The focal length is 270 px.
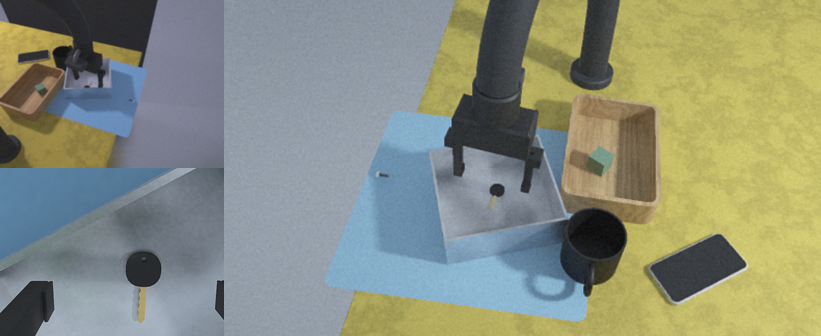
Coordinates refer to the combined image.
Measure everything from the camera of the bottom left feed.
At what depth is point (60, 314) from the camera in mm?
208

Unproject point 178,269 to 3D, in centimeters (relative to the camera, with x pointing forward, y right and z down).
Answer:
(19.5, 4.9, 1.3)

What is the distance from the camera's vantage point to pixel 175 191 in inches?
7.15

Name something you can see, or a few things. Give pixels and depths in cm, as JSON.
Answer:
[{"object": "key", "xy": [143, 276], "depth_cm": 19.4}, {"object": "bin", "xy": [161, 223], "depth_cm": 18.7}]

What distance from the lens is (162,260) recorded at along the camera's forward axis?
0.194 metres

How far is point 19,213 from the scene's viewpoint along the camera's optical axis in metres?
0.194

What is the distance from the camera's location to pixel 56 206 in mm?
192

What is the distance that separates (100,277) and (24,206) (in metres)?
0.075

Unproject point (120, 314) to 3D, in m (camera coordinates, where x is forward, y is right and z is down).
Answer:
(0.206, 0.007, 0.048)

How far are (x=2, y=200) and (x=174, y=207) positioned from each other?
4.83 inches

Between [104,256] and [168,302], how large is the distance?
0.059 metres

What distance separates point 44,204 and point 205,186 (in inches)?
4.48

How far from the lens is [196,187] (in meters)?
0.180

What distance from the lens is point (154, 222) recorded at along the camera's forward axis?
0.188 metres

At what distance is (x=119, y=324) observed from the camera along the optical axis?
0.208 meters
